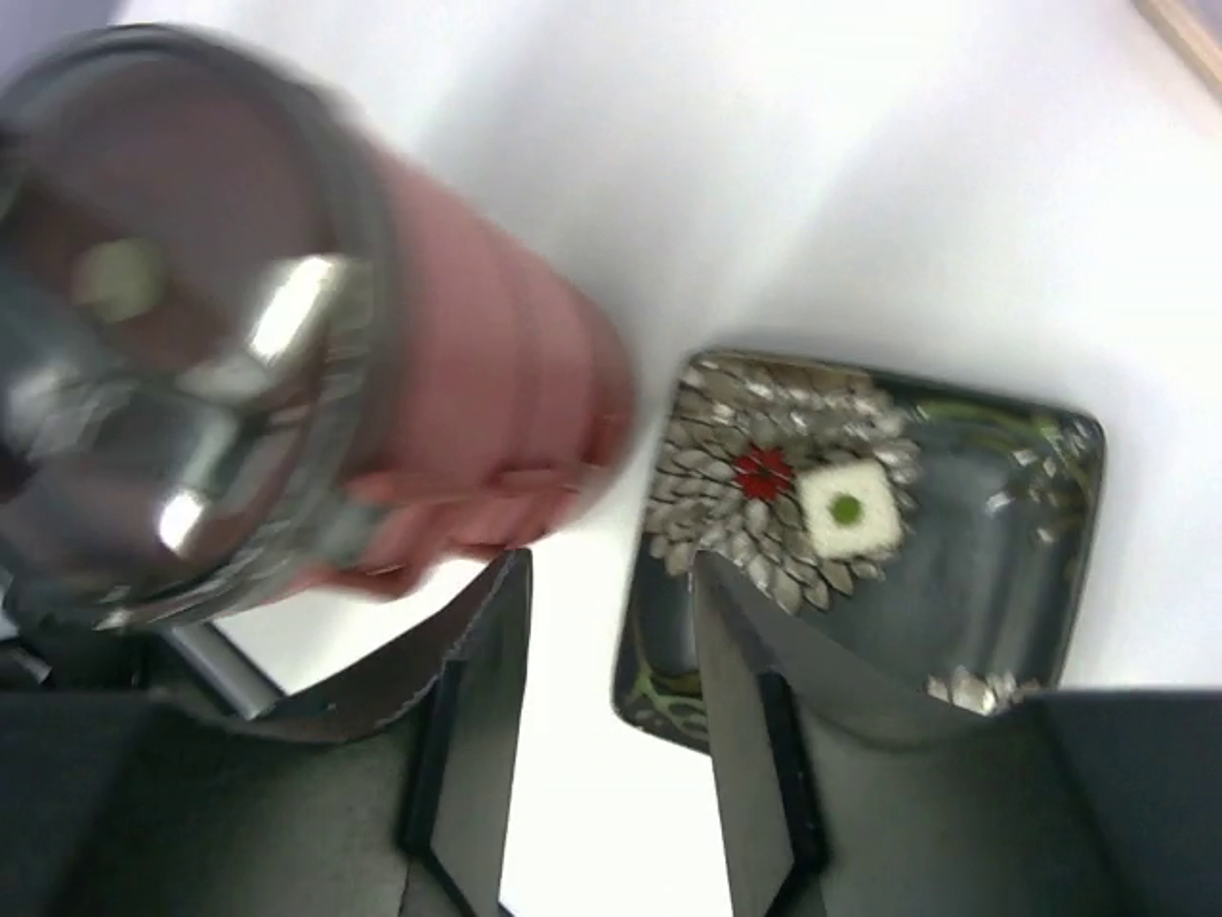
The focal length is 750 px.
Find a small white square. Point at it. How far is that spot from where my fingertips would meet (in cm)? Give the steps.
Where the fingertips would meet: pixel (609, 564), depth ≈ 14.9 cm
Small white square: pixel (850, 511), depth ≈ 33.4 cm
Ahead = object depth - fingertip depth = 33.4 - 14.9 = 18.5 cm
Right of the fingertips ≈ 10.5 cm
Down from the fingertips ≈ 0.0 cm
Distance = √(ahead² + right² + down²) = √(18.5² + 10.5² + 0.0²) = 21.3 cm
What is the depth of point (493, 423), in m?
0.213
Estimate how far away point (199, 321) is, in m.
0.167
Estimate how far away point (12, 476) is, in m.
0.178
